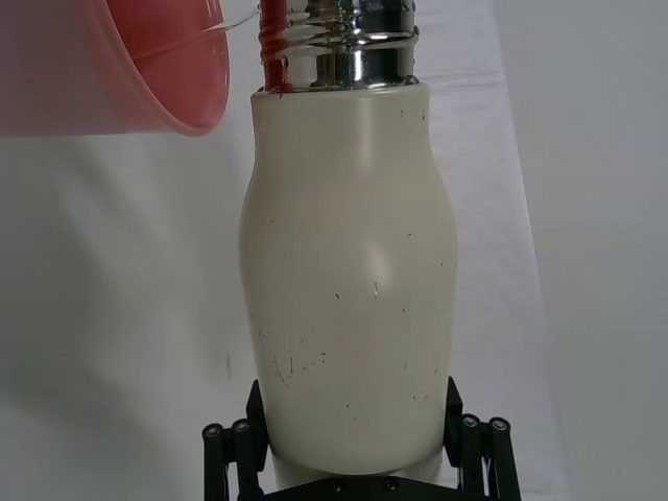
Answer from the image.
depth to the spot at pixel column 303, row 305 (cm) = 11.9
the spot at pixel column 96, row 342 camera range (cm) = 18.5
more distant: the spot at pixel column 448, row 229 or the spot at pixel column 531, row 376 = spot at pixel column 531, row 376
